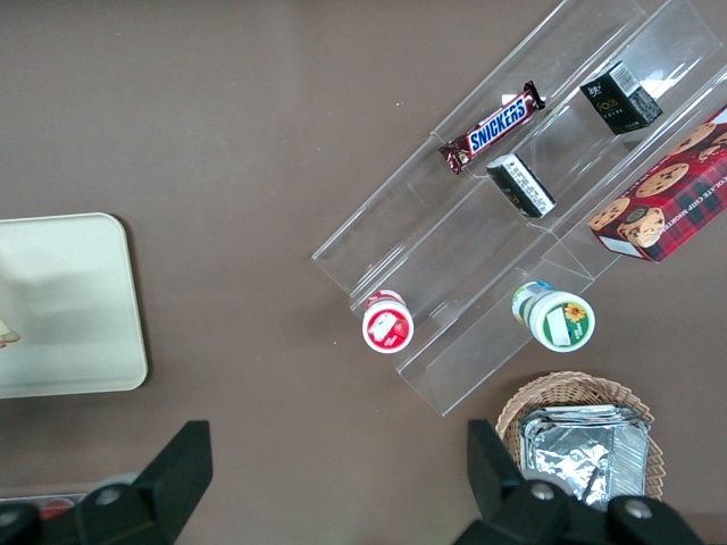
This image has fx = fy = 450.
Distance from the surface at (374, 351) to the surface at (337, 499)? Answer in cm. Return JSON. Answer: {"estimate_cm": 23.5}
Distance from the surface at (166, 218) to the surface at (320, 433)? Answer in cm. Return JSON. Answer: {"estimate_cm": 37.6}
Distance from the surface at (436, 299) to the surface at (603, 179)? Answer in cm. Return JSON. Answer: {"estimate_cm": 25.0}
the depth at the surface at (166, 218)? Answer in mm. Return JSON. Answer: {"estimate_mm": 622}
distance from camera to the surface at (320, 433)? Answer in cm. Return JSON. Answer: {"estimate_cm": 66.2}
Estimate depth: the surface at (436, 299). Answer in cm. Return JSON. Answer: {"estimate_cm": 62.4}
